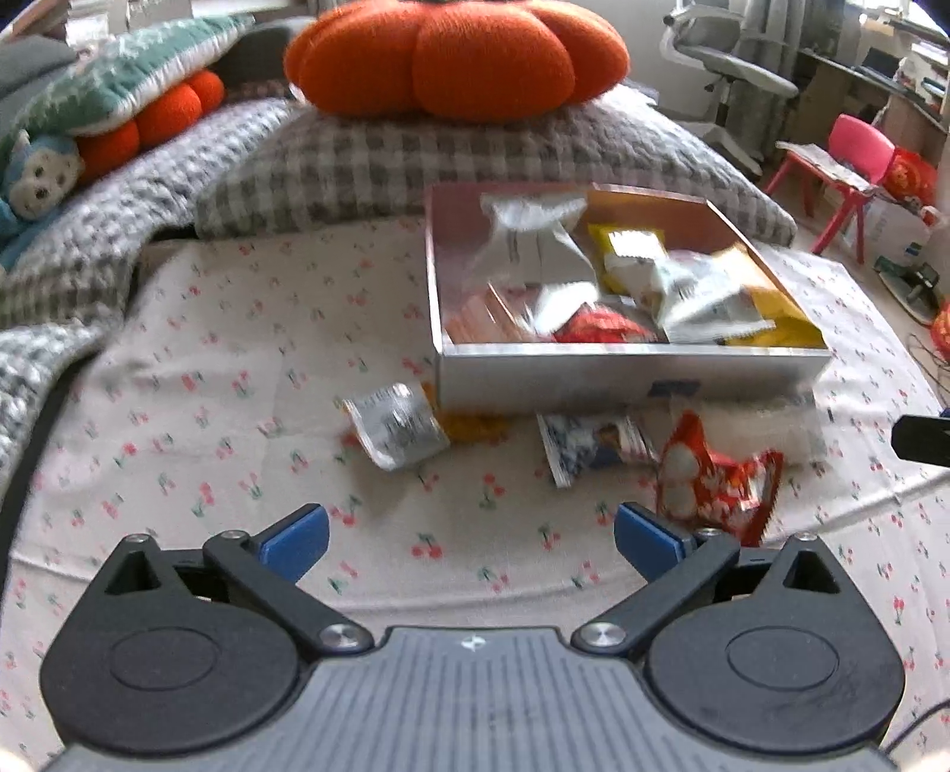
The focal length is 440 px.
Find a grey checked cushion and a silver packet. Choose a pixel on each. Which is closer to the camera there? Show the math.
Grey checked cushion: at (475, 160), depth ≈ 34.8 cm
Silver packet: at (397, 423), depth ≈ 21.8 cm
Depths: 21.8 < 34.8
Answer: silver packet
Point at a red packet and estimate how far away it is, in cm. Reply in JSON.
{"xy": [715, 478], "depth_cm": 17.3}
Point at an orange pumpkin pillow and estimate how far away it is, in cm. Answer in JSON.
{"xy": [457, 54], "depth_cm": 27.2}
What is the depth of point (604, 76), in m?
0.322
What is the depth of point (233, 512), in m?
0.198
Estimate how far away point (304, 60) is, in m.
0.299
